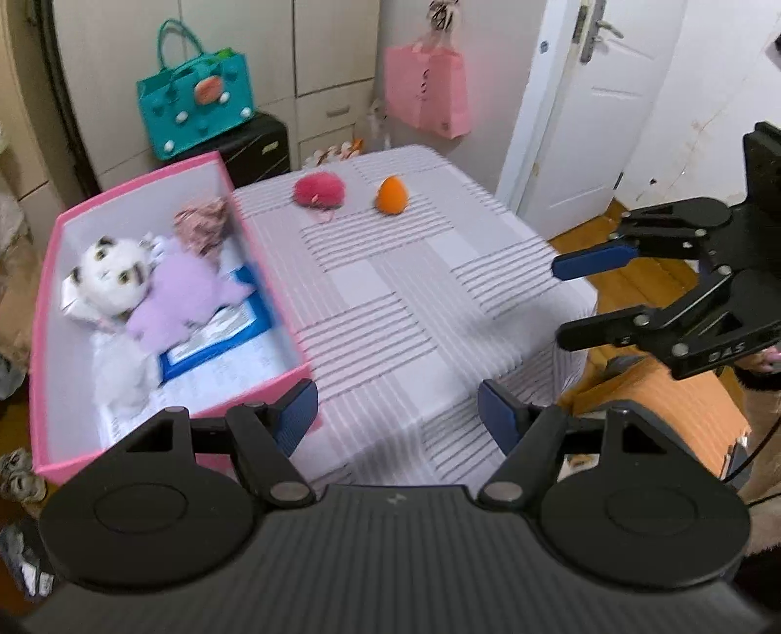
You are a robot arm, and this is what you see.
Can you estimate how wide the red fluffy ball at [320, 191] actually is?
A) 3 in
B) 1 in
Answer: A
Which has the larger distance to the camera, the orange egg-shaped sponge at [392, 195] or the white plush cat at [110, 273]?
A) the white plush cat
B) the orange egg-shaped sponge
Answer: B
